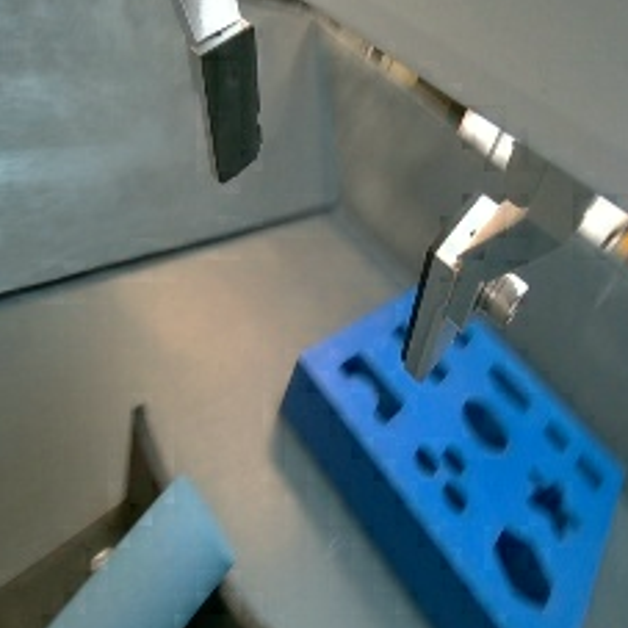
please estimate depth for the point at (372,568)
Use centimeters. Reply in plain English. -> From where the picture was taken, the point at (372,568) is about 31 centimeters away.
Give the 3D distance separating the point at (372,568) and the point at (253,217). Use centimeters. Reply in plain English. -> The distance of the point at (372,568) from the point at (253,217) is about 32 centimeters.
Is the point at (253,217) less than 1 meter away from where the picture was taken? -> yes
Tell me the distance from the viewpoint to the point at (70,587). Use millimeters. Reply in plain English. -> The point at (70,587) has a depth from the camera of 225 millimeters.
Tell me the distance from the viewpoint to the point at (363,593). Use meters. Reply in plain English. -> Measured from the camera, the point at (363,593) is 0.30 meters away.
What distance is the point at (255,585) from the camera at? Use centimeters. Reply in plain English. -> Measured from the camera, the point at (255,585) is 27 centimeters away.
